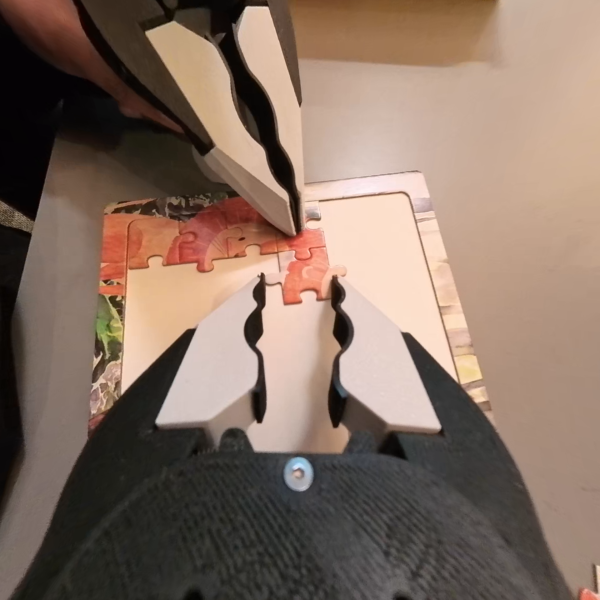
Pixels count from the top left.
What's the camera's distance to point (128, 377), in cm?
Estimated at 14.2 centimetres.
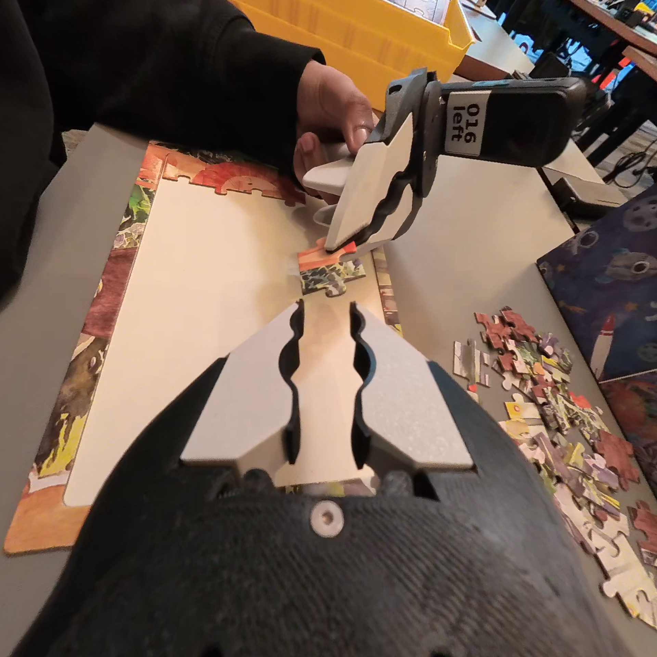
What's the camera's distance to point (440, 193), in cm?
Estimated at 34.7 centimetres.
